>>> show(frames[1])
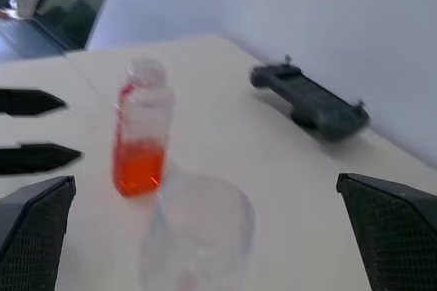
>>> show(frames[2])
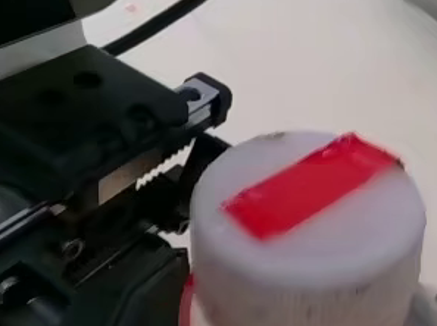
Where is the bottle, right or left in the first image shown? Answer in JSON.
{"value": "left"}
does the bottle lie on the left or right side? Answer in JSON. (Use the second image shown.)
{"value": "right"}
